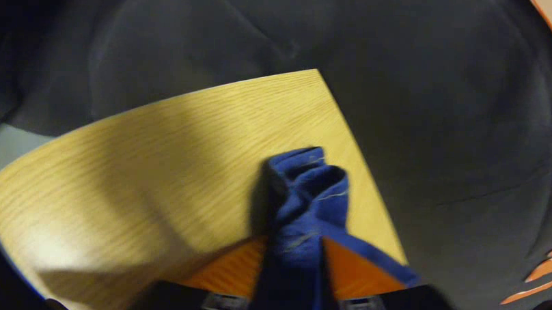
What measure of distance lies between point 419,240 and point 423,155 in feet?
0.797

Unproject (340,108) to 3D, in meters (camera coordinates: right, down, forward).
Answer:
(0.110, -0.090, 0.355)

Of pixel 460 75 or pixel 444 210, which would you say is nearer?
pixel 460 75

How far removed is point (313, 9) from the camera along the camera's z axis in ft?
0.862

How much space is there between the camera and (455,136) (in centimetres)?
24.6

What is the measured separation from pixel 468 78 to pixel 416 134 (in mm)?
134

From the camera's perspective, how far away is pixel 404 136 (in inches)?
12.02

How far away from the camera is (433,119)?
0.850 feet

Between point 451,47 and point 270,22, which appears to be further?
point 270,22

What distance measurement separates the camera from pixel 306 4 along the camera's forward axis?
26.0 centimetres

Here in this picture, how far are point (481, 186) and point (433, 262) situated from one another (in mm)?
283

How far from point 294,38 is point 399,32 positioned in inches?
6.64

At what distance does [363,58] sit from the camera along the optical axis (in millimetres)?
280

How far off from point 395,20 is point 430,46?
0.065 metres

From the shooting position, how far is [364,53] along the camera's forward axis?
10.78 inches

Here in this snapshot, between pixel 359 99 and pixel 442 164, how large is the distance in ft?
0.617

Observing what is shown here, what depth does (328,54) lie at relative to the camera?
1.006ft

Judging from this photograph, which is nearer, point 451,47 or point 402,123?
point 451,47

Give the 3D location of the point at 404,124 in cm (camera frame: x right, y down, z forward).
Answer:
(19.9, -5.3, 29.6)

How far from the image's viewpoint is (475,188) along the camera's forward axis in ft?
0.812

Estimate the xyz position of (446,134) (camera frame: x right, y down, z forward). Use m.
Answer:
(0.255, -0.032, 0.255)
